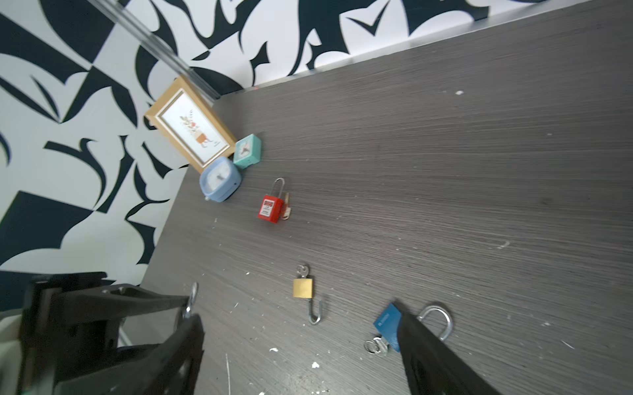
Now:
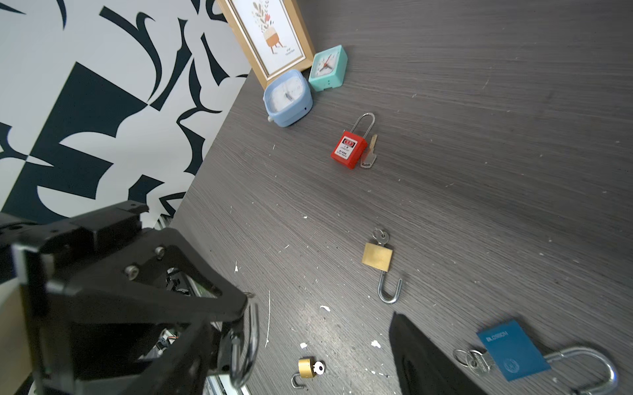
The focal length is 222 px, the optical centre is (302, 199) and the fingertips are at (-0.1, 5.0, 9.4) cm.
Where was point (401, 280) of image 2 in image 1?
[322, 301]
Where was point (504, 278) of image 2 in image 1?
[382, 274]
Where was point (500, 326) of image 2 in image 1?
[384, 311]
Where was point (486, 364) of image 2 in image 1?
[384, 345]
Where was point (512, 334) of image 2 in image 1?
[391, 314]
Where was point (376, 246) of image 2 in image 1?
[301, 279]
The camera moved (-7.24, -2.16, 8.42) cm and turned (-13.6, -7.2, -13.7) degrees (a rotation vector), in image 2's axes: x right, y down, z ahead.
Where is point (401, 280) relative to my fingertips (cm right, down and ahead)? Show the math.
Same point in image 1: (322, 301)
Lens distortion: small
With the camera's turn undone = (322, 301) rotated by (13.6, 7.2, 13.7) degrees = (330, 249)
Shift in x = 330 − 401 = -71 px
Pixels from centre = 330 − 302 = 28 px
Depth = (focal length × move right − pixels from centre × move ahead) / shift = (222 × (-7.24) − 28 × 8.42) / (-71) = (-1607.28 − 235.76) / (-71) = -1843.04 / (-71) = 26.0 cm
Right of the camera ≈ 11.7 cm
Down from the camera ≈ 9.0 cm
From the fingertips = (right, down, depth) − fingertips = (11.7, 9.0, 26.0) − (-0.1, 5.0, 9.4) = (11.8, 4.0, 16.6) cm
Between the fingers? no
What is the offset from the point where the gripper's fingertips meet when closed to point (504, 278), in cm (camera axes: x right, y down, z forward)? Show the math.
Same point in image 1: (382, 274)
Lens distortion: small
With the camera's turn undone = (382, 274) rotated by (13.6, 7.2, 13.7) degrees = (395, 241)
Shift in x = 395 − 504 = -109 px
Pixels from centre = 395 − 302 = 93 px
Depth = (focal length × move right − pixels from centre × move ahead) / shift = (222 × (-7.24) − 93 × 8.42) / (-109) = (-1607.28 − 783.06) / (-109) = -2390.34 / (-109) = 21.9 cm
Right of the camera ≈ 20.0 cm
Down from the camera ≈ 7.3 cm
From the fingertips = (right, down, depth) − fingertips = (20.0, 7.3, 21.9) − (-0.1, 5.0, 9.4) = (20.1, 2.3, 12.5) cm
Between the fingers? no
